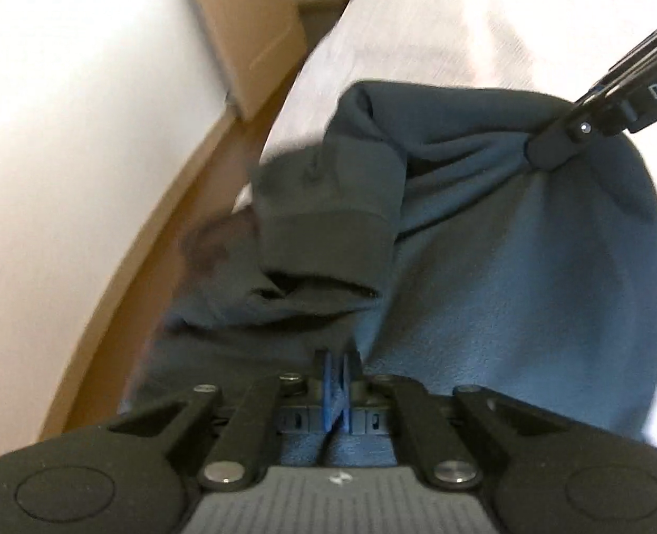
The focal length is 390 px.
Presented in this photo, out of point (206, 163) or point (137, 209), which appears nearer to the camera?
point (137, 209)

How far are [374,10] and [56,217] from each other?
90.1 centimetres

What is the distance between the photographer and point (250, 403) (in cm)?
9.1

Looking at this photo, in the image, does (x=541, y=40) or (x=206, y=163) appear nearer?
(x=541, y=40)

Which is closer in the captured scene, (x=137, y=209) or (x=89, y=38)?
(x=89, y=38)

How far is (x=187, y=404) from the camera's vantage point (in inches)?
3.45

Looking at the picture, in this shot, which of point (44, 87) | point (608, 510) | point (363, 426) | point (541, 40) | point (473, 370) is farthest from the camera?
point (44, 87)

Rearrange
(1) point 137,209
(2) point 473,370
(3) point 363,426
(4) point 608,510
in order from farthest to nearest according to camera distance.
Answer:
(1) point 137,209, (2) point 473,370, (3) point 363,426, (4) point 608,510

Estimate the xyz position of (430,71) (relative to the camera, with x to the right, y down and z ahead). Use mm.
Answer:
(143, -280, 501)

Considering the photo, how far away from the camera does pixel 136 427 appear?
0.077 metres

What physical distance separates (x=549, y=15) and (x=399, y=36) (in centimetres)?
35.8

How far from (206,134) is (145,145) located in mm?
325

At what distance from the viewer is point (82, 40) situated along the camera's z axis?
0.763 m

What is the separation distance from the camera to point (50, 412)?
85.2cm

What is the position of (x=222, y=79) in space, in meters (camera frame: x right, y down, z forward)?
(-0.415, -0.723, 1.369)

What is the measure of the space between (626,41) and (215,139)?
1.393 metres

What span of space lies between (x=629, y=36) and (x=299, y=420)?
3.108 feet

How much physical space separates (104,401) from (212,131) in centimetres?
103.2

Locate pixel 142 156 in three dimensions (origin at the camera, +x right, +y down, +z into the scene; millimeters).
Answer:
(-581, -341, 1092)

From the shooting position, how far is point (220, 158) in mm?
1463

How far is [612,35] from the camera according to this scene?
54.4 cm

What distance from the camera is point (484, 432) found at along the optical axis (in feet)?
0.239

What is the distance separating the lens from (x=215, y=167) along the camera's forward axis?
1.440 meters
